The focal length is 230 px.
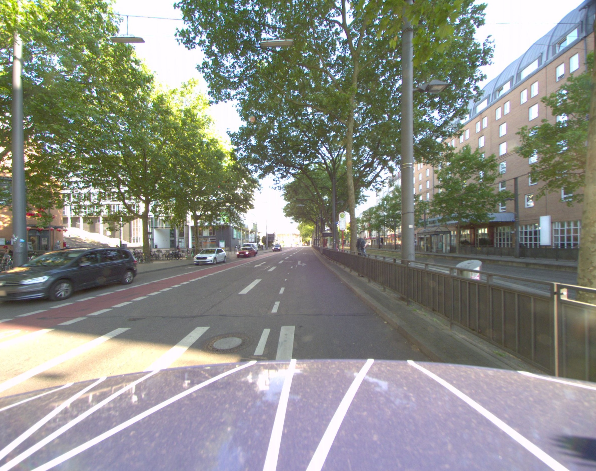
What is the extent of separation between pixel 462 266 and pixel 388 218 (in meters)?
30.9

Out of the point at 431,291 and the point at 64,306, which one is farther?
the point at 64,306

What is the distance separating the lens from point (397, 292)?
5.41m

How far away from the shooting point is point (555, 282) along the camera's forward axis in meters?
9.45

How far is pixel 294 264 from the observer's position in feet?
59.2

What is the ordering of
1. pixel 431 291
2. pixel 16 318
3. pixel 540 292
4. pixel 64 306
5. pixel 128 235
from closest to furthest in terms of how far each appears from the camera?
pixel 431 291
pixel 16 318
pixel 64 306
pixel 540 292
pixel 128 235

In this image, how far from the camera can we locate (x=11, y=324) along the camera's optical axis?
201 inches

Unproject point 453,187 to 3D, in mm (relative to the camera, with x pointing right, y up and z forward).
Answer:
(14826, 4486, 22351)

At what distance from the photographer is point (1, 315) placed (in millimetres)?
5840

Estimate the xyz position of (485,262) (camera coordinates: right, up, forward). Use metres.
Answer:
(13.87, -2.05, 17.05)

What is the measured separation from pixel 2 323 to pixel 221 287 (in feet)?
18.1

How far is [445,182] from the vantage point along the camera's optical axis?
2612 cm

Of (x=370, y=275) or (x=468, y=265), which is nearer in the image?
(x=370, y=275)

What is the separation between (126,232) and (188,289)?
2630 inches

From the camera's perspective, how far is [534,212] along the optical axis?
29592 mm

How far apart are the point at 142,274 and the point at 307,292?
11.6 m

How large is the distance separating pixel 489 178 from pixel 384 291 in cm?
2384

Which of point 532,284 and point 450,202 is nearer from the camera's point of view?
point 532,284

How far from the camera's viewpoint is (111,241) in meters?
55.9

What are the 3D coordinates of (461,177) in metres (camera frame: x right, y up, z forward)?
(15.44, 5.47, 22.20)

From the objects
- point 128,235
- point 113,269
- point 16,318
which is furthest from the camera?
point 128,235

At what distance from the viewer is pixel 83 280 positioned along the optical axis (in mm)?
7604

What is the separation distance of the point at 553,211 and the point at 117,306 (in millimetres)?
41123
